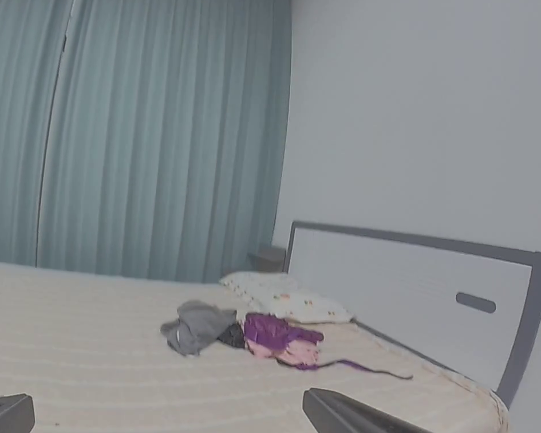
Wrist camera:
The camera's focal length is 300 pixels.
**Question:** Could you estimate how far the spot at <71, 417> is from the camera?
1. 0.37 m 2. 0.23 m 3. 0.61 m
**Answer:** 1. 0.37 m

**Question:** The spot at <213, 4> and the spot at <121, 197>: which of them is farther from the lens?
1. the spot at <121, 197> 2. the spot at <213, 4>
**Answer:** 2. the spot at <213, 4>

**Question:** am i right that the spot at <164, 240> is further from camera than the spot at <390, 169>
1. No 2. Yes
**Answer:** 2. Yes

